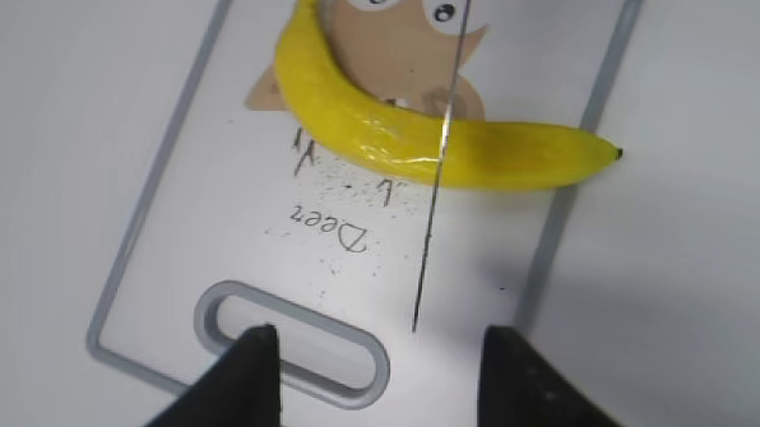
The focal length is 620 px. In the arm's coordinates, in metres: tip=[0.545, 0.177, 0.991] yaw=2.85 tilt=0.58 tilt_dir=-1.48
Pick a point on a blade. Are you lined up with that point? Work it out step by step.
Blade: at (418, 297)
Where the gripper would land: (466, 343)
Offset right in the image ~ -0.024 m
Offset up in the image ~ 0.023 m
Image right, in the arm's axes = (cos(yaw), sin(yaw)) = (cos(2.85), sin(2.85)) = (-0.958, 0.287)
Image up, in the arm's axes = (-sin(yaw), cos(yaw)) = (-0.287, -0.958)
Move = offset right * image right + offset up * image up = -0.024 * (-0.958, 0.287) + 0.023 * (-0.287, -0.958) = (0.016, -0.029) m
Goal = tip + move = (0.545, 0.177) + (0.016, -0.029) = (0.561, 0.148) m
Length of the move = sqrt(0.016**2 + (-0.029)**2) = 0.033 m
Lined up (within 0.02 m)? 0.033 >= 0.02, so no
